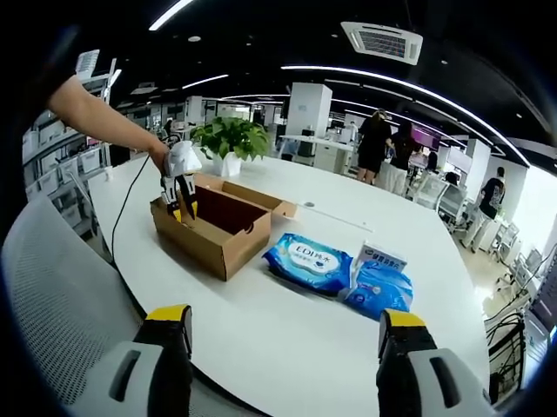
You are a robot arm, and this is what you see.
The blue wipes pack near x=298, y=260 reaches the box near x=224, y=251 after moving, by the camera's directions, 12.8 centimeters left, 2.6 centimeters up and 6.4 centimeters back.
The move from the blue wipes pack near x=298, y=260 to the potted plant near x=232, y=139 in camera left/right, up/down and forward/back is 26.0 centimeters left, 44.7 centimeters up and 37.0 centimeters forward.
